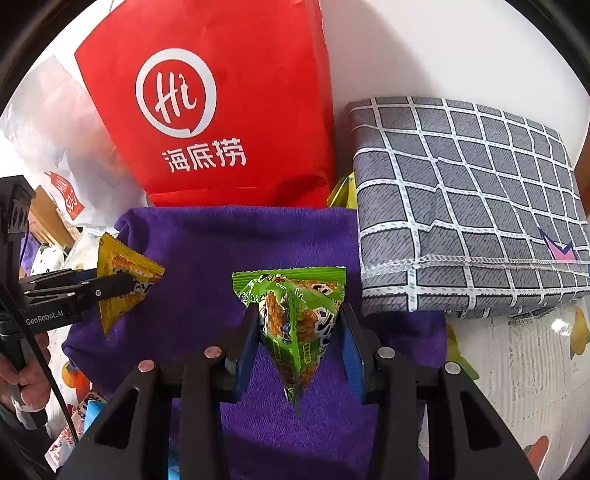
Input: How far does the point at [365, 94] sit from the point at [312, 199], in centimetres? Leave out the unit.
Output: 15.1
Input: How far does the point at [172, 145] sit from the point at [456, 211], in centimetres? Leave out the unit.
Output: 24.9
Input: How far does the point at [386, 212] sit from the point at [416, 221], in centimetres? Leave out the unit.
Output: 2.2
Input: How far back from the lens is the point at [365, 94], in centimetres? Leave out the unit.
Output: 21.1
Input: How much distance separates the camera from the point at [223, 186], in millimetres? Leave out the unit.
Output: 206
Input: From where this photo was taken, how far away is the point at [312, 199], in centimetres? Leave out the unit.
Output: 20.6
